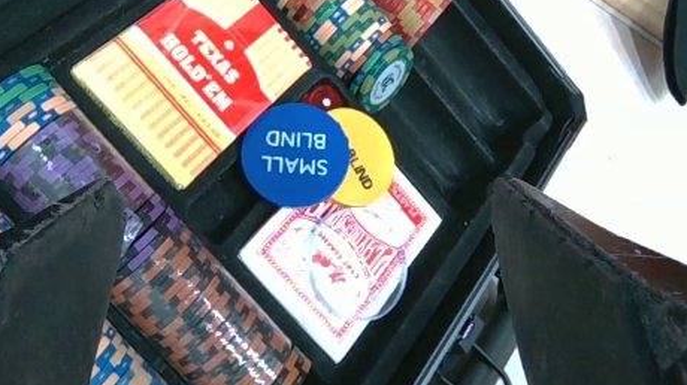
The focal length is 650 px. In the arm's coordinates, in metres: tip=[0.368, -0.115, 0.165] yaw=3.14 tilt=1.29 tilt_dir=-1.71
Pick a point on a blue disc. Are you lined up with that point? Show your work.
Blue disc: pixel (293, 141)
Going straight down, the gripper lands at: (184, 261)
Offset right in the image ≈ 0.050 m
Offset up in the image ≈ 0.059 m
Image right, in the arm's axes = (cos(yaw), sin(yaw)) = (cos(3.14), sin(3.14)) = (-1.000, 0.002)
Image up, in the arm's axes = (-sin(yaw), cos(yaw)) = (-0.002, -1.000)
Move = offset right * image right + offset up * image up = 0.050 * (-1.000, 0.002) + 0.059 * (-0.002, -1.000) = (-0.050, -0.059) m
Target = tip + move = (0.368, -0.115) + (-0.050, -0.059) = (0.318, -0.174) m
Distance to move = sqrt((-0.050)^2 + (-0.059)^2) = 0.077 m
Lined up (within 0.02 m)? 0.077 >= 0.02, so no
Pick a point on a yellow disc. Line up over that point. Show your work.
Yellow disc: pixel (372, 163)
Going straight down, the gripper lands at: (184, 261)
Offset right in the image ≈ 0.092 m
Offset up in the image ≈ 0.055 m
Image right, in the arm's axes = (cos(yaw), sin(yaw)) = (cos(3.14), sin(3.14)) = (-1.000, 0.002)
Image up, in the arm's axes = (-sin(yaw), cos(yaw)) = (-0.002, -1.000)
Move = offset right * image right + offset up * image up = 0.092 * (-1.000, 0.002) + 0.055 * (-0.002, -1.000) = (-0.092, -0.055) m
Target = tip + move = (0.368, -0.115) + (-0.092, -0.055) = (0.276, -0.170) m
Distance to move = sqrt((-0.092)^2 + (-0.055)^2) = 0.107 m
Lined up to begin with (within 0.02 m)? 0.107 >= 0.02, so no
